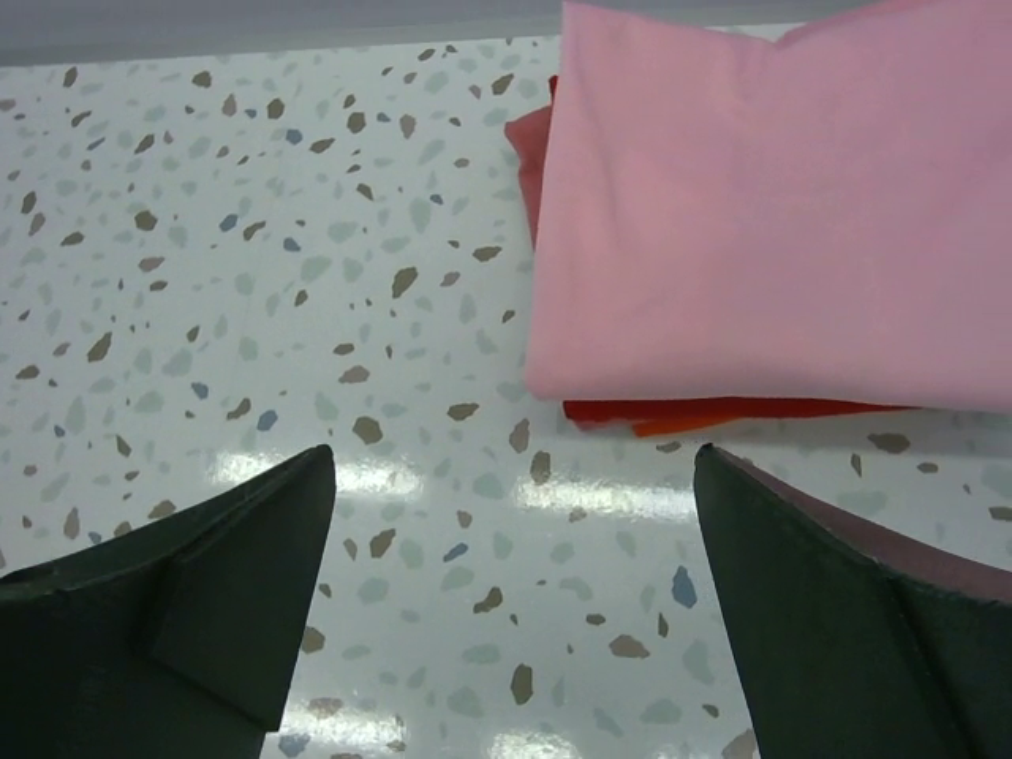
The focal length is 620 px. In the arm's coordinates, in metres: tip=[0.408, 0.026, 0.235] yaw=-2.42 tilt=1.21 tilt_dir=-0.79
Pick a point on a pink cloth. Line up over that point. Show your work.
Pink cloth: pixel (778, 220)
Where the gripper would land: (581, 543)
Offset right in the image ≈ 0.108 m
Offset up in the image ≈ 0.145 m
Image right, in the arm's axes = (cos(yaw), sin(yaw)) = (cos(-2.42), sin(-2.42)) = (-0.751, -0.661)
Image up, in the arm's axes = (-sin(yaw), cos(yaw)) = (0.661, -0.751)
Move = offset right × image right + offset up × image up = 0.108 × (-0.751, -0.661) + 0.145 × (0.661, -0.751) = (0.015, -0.180) m
Target = tip + move = (0.408, 0.026) + (0.015, -0.180) = (0.423, -0.154) m
Distance to move = √(0.015² + (-0.180)²) = 0.181 m
Lined up before moving (within 0.02 m)? 0.181 ≥ 0.02, so no
